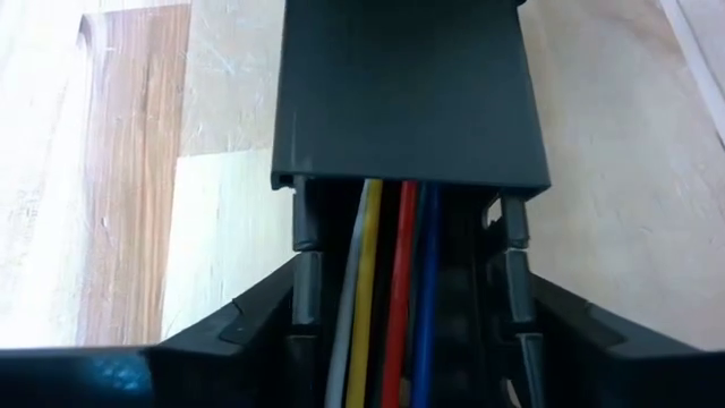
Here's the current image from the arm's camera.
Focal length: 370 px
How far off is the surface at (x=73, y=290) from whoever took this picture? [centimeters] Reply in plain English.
The depth is 11cm.

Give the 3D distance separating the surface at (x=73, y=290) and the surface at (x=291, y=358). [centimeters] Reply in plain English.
Roughly 8cm in a straight line.

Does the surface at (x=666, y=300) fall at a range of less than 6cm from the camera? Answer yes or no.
No

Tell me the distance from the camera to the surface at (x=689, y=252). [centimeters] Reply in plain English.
About 10cm from the camera.

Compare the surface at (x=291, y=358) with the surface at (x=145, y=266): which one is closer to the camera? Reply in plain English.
That would be the surface at (x=291, y=358).

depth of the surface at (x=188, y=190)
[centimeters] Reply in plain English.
Looks like 11cm.

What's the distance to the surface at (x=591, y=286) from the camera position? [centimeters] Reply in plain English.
About 10cm.

